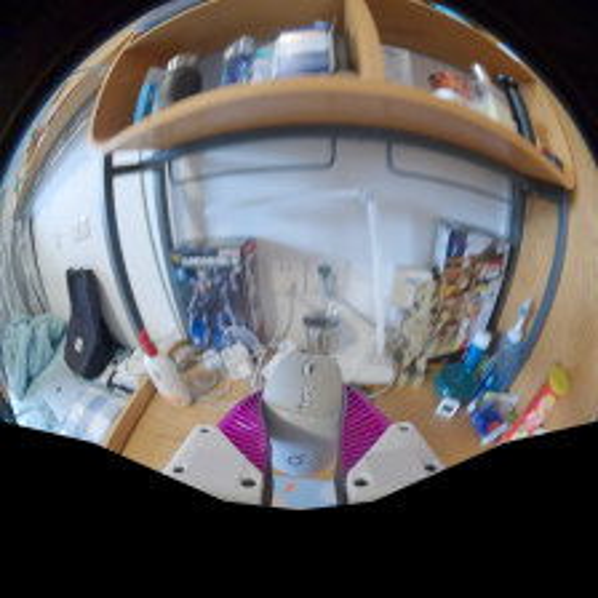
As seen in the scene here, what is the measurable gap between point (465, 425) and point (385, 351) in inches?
11.26

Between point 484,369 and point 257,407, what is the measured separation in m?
0.60

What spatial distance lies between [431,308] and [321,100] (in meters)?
0.40

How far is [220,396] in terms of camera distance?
19.12 inches

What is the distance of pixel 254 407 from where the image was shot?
117 millimetres

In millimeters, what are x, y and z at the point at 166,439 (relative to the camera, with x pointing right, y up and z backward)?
(-282, -299, -364)

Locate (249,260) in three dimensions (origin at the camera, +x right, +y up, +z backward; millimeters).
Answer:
(-109, 83, -498)

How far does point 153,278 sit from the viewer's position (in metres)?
0.62

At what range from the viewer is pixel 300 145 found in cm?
41.1

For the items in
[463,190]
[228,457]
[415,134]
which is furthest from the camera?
[463,190]

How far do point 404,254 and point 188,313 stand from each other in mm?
547

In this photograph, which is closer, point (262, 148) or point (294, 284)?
point (262, 148)

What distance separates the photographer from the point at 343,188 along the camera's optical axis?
443 mm

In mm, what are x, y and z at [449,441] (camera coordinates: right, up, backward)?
(312, -298, -333)

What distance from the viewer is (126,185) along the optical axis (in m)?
0.48

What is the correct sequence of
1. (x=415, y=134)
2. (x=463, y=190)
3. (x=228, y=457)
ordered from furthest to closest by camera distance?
(x=463, y=190) → (x=415, y=134) → (x=228, y=457)

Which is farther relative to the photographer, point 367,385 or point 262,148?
point 367,385

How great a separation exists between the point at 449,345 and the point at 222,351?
576 mm

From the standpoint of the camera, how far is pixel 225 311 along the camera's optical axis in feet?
1.74

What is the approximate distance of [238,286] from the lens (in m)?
0.49

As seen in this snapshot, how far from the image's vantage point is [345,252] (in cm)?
50.7

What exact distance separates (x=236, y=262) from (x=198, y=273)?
10.0cm

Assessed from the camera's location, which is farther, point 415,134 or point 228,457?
point 415,134
